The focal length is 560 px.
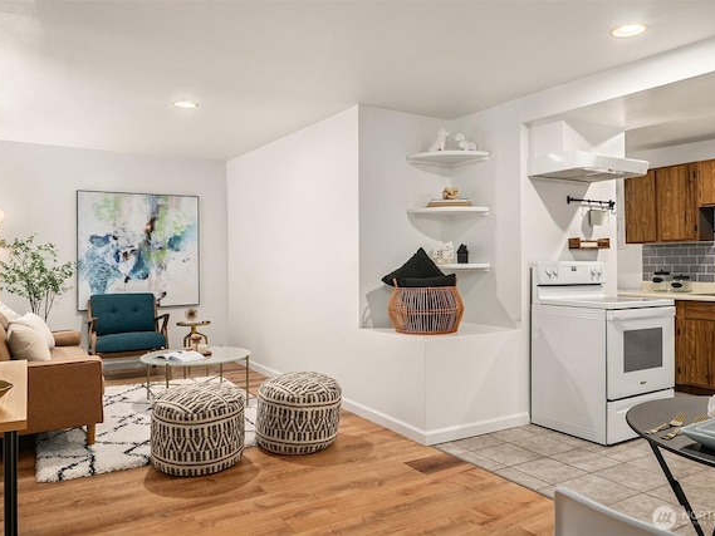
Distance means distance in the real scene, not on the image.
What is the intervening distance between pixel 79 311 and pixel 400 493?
14.9 ft

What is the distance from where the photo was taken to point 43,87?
12.9 ft

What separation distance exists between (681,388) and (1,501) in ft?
17.2

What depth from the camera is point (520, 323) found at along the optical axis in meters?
4.14

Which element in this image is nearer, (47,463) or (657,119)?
(47,463)

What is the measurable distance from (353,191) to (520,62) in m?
1.54

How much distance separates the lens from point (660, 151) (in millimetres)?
5825

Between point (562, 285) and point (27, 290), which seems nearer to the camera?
point (562, 285)

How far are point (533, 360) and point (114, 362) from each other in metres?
4.51

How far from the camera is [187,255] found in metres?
6.63

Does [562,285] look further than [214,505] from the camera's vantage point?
Yes

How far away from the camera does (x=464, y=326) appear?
4371 millimetres

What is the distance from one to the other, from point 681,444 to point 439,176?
3428 millimetres

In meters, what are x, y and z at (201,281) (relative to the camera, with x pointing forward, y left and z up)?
(6.77, 1.86, -0.16)

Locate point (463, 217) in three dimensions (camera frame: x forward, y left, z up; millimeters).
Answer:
(4593, -862, 410)

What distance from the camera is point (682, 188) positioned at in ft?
17.7

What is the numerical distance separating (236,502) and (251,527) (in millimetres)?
291

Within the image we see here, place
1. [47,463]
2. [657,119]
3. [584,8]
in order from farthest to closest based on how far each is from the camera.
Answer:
[657,119] > [47,463] > [584,8]

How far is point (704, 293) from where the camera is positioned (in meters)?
5.47

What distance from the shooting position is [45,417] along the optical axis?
333cm

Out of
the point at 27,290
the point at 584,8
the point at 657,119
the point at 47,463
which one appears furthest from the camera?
the point at 27,290

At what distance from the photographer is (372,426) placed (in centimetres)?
406

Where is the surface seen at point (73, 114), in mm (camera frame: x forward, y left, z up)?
(4679, 2335, 1262)
